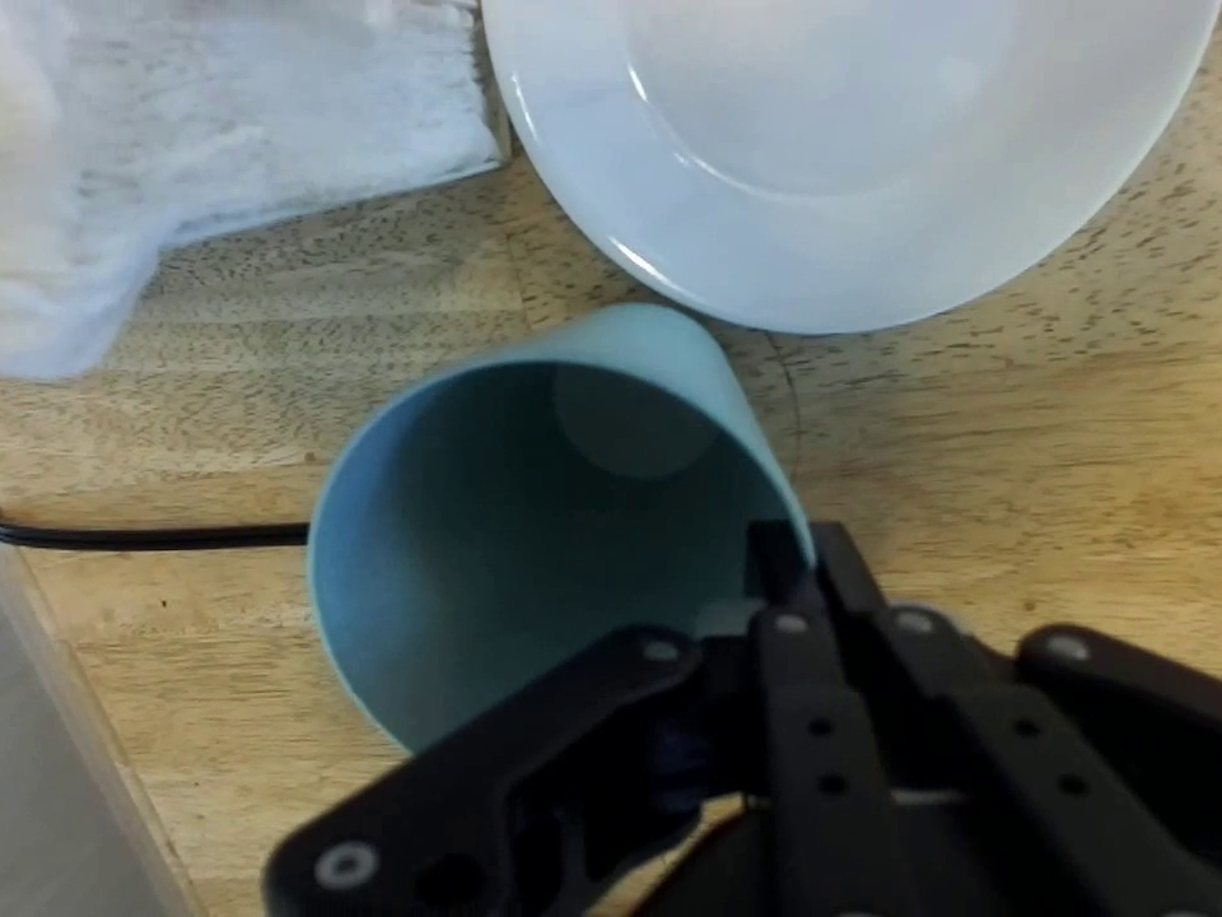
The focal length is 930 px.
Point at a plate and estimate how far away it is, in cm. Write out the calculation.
Location: (829, 142)
Edge pixels: (536, 167), (1137, 167)
Size in pixels = 1137 - 536 = 601 px
Physical size ≈ 14.3 cm
Distance = focal length · physical size / size in pixels = 930 · 14.3 / 601 = 22.1 cm
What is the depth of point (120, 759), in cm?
40.2
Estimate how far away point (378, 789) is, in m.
0.10
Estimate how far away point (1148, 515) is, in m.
0.27
